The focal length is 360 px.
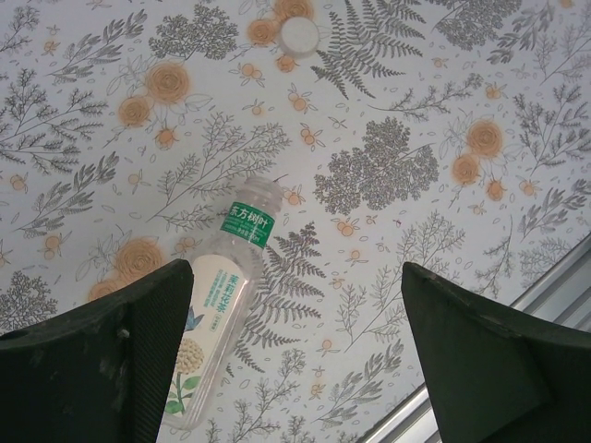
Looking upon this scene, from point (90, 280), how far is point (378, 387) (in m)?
0.284

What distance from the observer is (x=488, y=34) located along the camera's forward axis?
15.30 inches

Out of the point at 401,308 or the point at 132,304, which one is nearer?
the point at 132,304

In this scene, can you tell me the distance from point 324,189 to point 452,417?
0.269m

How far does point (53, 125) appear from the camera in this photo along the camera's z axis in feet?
1.079

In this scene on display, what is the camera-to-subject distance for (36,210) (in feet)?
1.052

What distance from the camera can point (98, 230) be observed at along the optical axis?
0.325 metres

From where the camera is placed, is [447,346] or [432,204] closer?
[447,346]

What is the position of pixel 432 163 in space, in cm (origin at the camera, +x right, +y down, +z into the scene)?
(14.4, -6.0, 36.8)

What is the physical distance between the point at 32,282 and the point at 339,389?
29.3 cm

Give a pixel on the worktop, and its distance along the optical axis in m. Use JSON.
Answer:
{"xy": [443, 92], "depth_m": 0.376}

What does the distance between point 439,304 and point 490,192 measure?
318mm

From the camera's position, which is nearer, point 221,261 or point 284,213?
point 221,261

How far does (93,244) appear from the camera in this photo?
324 millimetres

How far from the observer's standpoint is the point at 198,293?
0.899ft

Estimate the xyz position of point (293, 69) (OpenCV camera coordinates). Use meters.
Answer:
(0.001, -0.152, 0.360)

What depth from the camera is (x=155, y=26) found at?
348 mm

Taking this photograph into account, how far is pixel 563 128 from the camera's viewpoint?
39.0cm

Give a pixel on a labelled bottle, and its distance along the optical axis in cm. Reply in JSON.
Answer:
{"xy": [222, 305], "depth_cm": 27.3}
